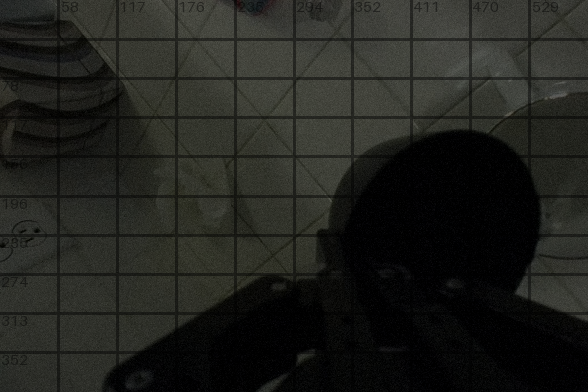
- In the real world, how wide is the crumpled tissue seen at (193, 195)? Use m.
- about 0.085 meters
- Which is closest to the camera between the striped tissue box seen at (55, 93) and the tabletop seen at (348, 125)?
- the tabletop
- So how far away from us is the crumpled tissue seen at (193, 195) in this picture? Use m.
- about 0.490 meters
